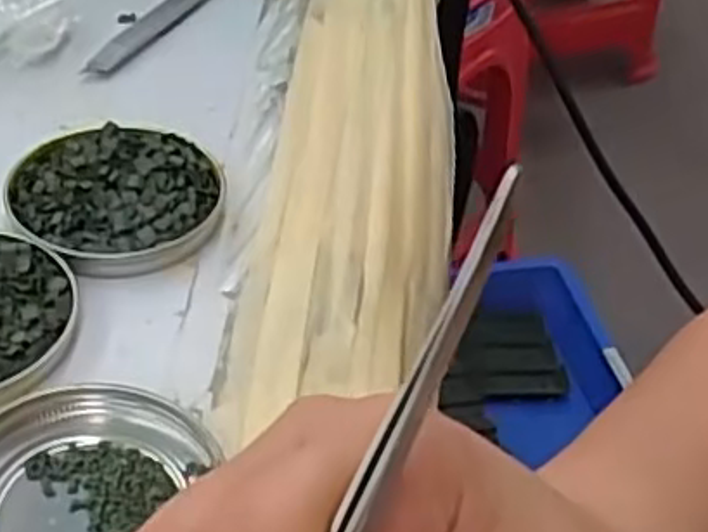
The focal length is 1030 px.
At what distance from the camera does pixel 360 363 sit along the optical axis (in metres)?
0.33

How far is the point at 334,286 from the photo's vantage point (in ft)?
1.15

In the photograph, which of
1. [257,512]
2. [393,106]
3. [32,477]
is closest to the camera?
[257,512]

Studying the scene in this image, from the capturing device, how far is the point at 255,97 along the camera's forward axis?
0.44m

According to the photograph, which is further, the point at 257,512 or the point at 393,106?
the point at 393,106

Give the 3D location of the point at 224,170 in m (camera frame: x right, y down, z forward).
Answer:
(-0.050, -0.036, 0.395)

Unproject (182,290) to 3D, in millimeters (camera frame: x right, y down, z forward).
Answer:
(-59, 8, 350)

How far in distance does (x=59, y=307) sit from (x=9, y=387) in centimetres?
3.5

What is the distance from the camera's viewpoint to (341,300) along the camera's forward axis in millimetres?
346

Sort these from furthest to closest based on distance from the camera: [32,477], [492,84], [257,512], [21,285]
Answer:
[492,84] → [21,285] → [32,477] → [257,512]

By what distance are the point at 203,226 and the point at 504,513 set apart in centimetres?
21.5

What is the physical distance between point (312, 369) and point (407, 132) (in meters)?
0.14

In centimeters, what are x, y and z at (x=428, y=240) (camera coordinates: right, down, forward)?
(2.6, -0.9, 38.1)

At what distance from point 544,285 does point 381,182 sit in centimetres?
92.8

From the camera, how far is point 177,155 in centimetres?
38.4

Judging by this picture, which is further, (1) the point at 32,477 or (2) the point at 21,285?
(2) the point at 21,285

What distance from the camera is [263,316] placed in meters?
0.34

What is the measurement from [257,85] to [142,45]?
60 mm

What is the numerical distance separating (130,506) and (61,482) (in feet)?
0.08

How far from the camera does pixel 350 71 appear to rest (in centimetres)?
44.8

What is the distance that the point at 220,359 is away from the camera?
325 mm

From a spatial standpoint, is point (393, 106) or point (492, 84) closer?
point (393, 106)

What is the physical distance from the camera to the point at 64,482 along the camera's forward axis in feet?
0.93
